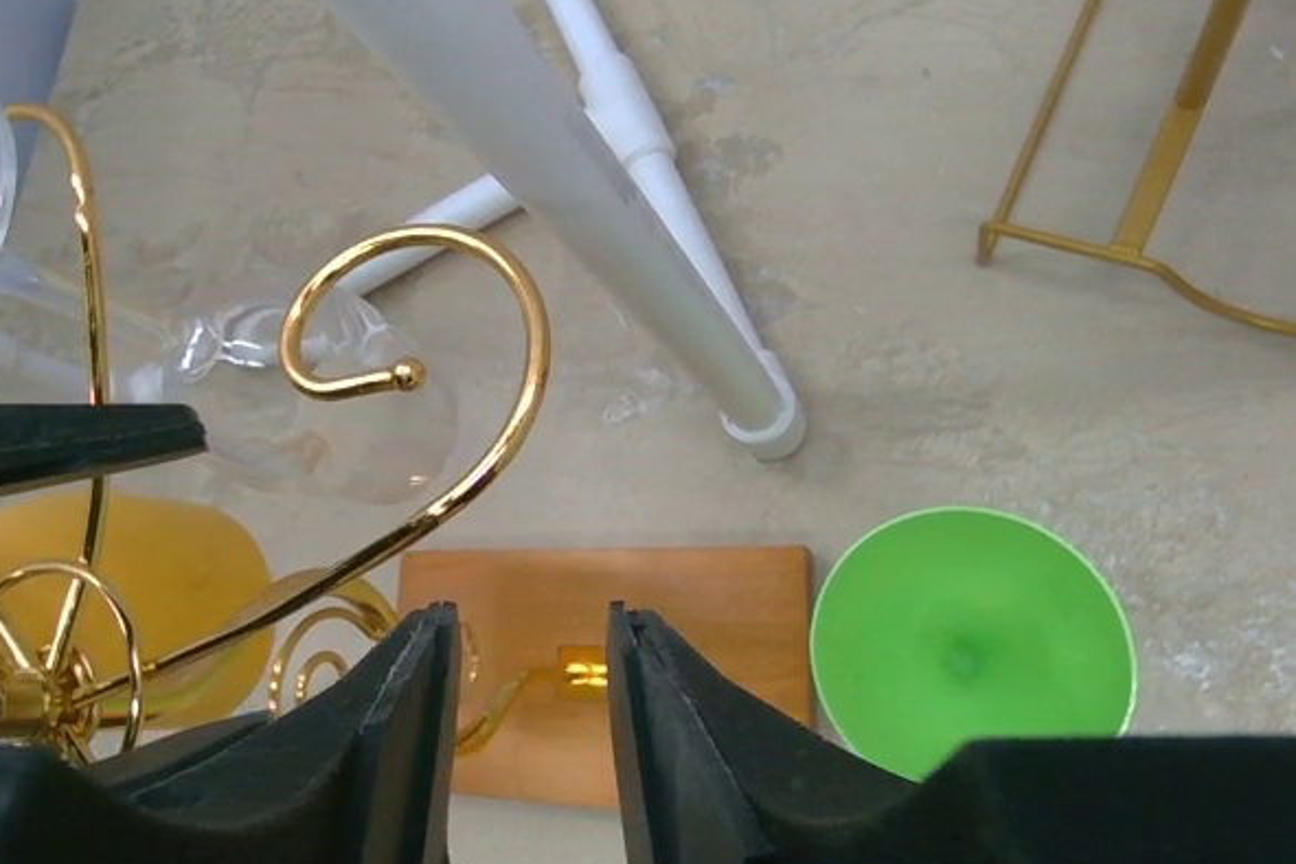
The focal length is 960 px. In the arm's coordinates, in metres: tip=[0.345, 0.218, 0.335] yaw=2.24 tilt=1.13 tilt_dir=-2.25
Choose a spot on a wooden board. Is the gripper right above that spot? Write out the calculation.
Wooden board: pixel (731, 593)
Going straight down, the gripper lands at: (839, 663)
Offset right in the picture ≈ -0.042 m
Offset up in the picture ≈ 0.032 m
Picture right, in the arm's axes = (cos(yaw), sin(yaw)) = (cos(2.24), sin(2.24)) = (-0.620, 0.784)
Picture up, in the arm's axes = (-sin(yaw), cos(yaw)) = (-0.784, -0.620)
Move = offset right · picture right + offset up · picture up = -0.042 · (-0.620, 0.784) + 0.032 · (-0.784, -0.620) = (0.001, -0.053) m
Target = tip + move = (0.345, 0.218) + (0.001, -0.053) = (0.346, 0.165) m
Length of the move = √(0.001² + (-0.053)²) = 0.053 m
Lined up (within 0.02 m)? 0.053 ≥ 0.02, so no
